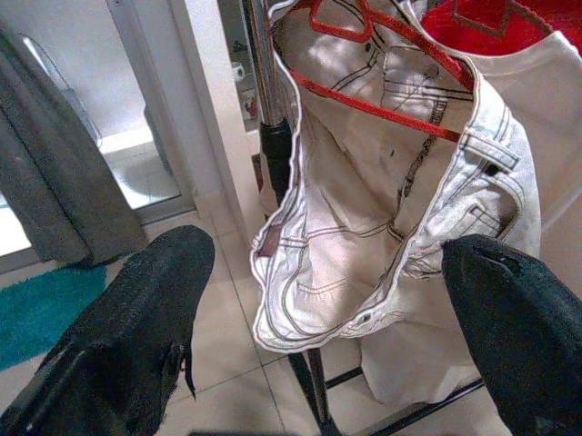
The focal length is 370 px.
What distance separates the point at (x=267, y=332) from the point at (x=42, y=186) in cm? A rough figure will do. Format: JSON
=> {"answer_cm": 92}
What distance separates the point at (x=85, y=255) from the point at (x=183, y=34) in cm? A rough figure will do. Format: JSON
=> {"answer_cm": 75}
What distance separates the point at (x=490, y=356) from the point at (x=472, y=75) in cm? A rough figure will do. Format: JSON
=> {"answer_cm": 23}
Please report how much more distance separates the camera from the point at (x=183, y=34) than from the point at (x=267, y=332). Use cm. A rough figure will do. Format: JSON
=> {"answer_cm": 42}
Need depth of the point at (x=42, y=186) from the camera. Use cm. A rough figure will do. Format: JSON
=> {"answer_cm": 99}
I want to know how far the point at (x=85, y=255) is from the camera. Use cm. A rough figure will do. Format: JSON
=> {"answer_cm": 114}
Estimate depth: the point at (x=301, y=147). Use cm. A rough figure will do. Format: JSON
=> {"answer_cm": 35}
The point at (x=472, y=75) and the point at (x=490, y=356): which one is nearer to the camera? Format: JSON
=> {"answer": "point at (x=490, y=356)"}
